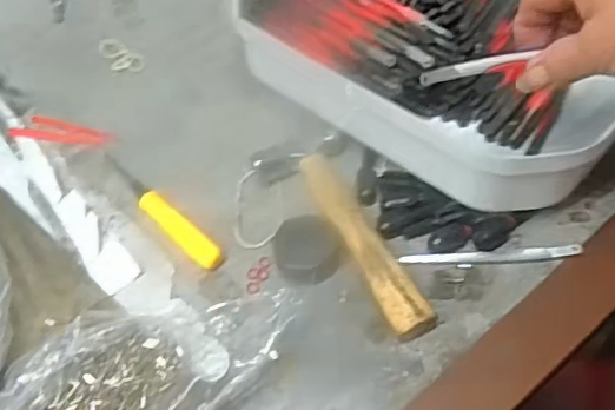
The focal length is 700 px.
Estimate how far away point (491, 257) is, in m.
0.41
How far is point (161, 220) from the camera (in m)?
0.45
